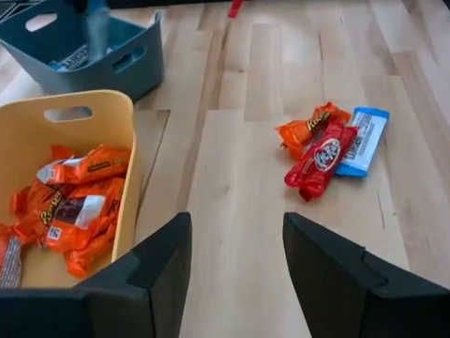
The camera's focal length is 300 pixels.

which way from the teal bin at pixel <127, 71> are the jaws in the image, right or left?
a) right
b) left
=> a) right
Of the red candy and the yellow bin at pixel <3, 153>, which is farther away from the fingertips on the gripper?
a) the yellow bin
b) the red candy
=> a) the yellow bin
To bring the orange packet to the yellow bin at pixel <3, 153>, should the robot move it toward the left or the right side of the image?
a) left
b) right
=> a) left
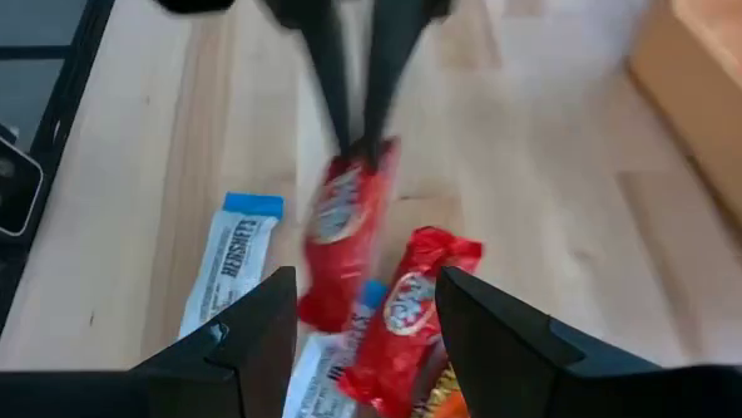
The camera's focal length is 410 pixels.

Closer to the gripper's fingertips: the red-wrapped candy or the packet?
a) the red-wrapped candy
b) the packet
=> b) the packet
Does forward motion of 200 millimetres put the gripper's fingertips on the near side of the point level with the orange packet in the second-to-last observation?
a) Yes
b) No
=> b) No
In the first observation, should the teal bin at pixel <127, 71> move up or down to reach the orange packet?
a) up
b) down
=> b) down
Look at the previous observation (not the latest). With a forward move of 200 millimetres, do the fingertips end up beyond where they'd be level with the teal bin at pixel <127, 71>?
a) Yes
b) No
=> b) No
